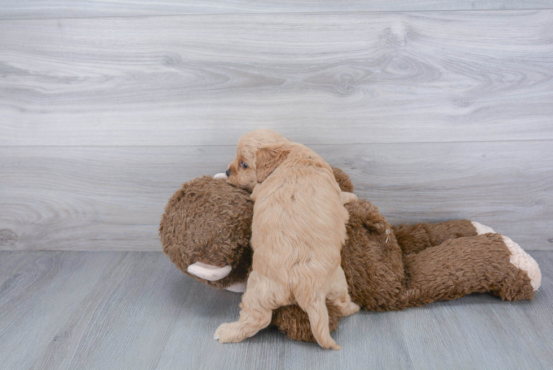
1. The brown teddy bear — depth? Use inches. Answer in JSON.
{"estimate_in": 36.8}
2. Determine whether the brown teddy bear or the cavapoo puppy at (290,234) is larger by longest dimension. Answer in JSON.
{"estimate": "brown teddy bear"}
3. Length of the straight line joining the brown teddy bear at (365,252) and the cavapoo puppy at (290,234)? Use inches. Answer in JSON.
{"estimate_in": 6.5}
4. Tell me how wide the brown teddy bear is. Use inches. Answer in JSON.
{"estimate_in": 9.1}
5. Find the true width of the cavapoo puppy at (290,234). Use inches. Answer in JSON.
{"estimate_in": 5.2}
